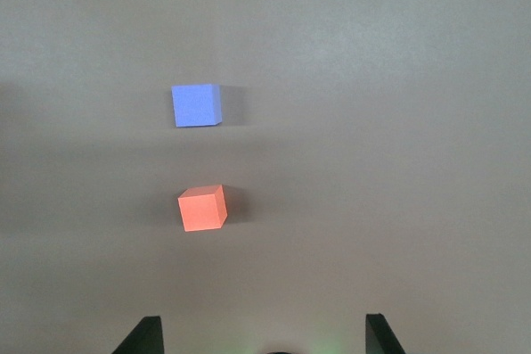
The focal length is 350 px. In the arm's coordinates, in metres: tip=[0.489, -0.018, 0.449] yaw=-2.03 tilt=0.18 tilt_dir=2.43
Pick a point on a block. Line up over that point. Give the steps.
Block: pixel (202, 204)
Spot straight below the gripper: (289, 154)
Offset right in the image ≈ -0.141 m
Offset up in the image ≈ -0.071 m
Image right, in the arm's axes = (cos(yaw), sin(yaw)) = (cos(-2.03), sin(-2.03)) = (-0.443, -0.896)
Image up, in the arm's axes = (-sin(yaw), cos(yaw)) = (0.896, -0.443)
Move = offset right · image right + offset up · image up = -0.141 · (-0.443, -0.896) + (-0.071) · (0.896, -0.443) = (-0.001, 0.158) m
New position = tip + move = (0.489, -0.018) + (-0.001, 0.158) = (0.488, 0.140) m
Length of the move = √((-0.001)² + 0.158²) = 0.158 m
Lined up before the move (within 0.02 m)? 0.158 ≥ 0.02, so no
